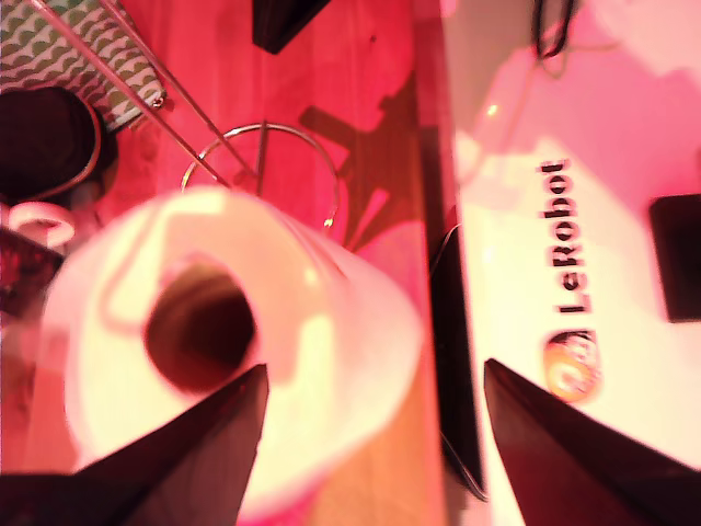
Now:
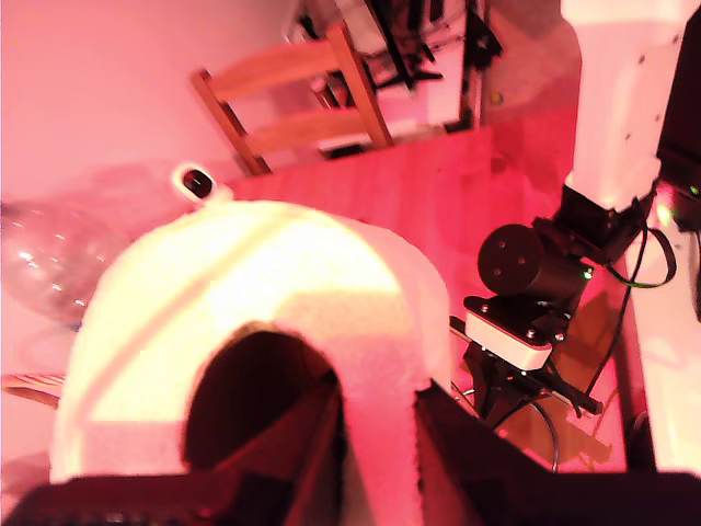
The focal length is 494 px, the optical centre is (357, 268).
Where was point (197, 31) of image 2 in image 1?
out of view
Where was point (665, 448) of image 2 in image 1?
[480, 215]
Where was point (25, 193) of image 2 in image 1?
out of view
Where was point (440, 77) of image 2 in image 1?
out of view
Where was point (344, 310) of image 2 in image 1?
moved
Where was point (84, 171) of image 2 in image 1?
out of view
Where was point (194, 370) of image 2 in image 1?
moved
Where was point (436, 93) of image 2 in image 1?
out of view
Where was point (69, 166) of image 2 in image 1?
out of view
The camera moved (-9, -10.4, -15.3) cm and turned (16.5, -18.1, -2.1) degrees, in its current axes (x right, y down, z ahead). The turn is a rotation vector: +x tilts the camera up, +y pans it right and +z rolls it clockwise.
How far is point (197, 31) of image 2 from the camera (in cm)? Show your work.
Match in image 1: out of view, so can't triangulate
Estimated depth ≈ 107.0 cm
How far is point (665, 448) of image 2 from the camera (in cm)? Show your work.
Match in image 1: (480, 215)
Lens distortion: small
Corrected for the turn = (480, 215) rotated by (-16.5, 18.1, 2.1) degrees = (670, 371)
Parallax in y = 371 - 448 = -77 px
Pixels from centre = 371 - 268 = 103 px
Depth = (focal length · move down - pixels from centre · move ahead) / parallax = (494 · (-10.4) - 103 · (-15.3)) / (-77) = (-5137.6 - (-1575.9)) / (-77) = -3561.7 / (-77) = 46.3 cm
